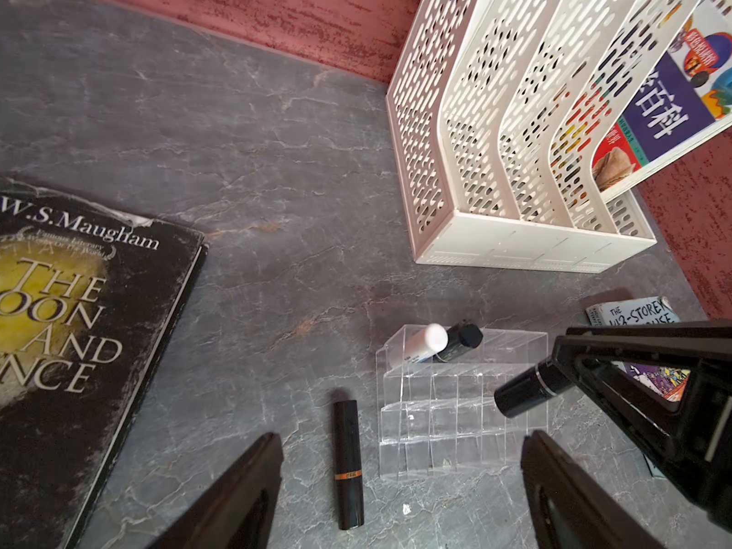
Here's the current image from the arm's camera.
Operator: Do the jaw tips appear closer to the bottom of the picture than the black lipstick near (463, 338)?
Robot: Yes
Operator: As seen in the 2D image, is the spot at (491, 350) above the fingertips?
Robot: Yes
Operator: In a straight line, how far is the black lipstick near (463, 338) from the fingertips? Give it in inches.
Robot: Approx. 4.8 in
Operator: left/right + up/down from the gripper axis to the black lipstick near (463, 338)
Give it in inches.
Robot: 1.6 in right / 1.8 in down
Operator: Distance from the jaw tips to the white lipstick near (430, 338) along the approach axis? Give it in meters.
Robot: Approx. 0.104 m
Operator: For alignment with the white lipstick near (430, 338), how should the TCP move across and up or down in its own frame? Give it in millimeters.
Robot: 19 mm right / 43 mm down
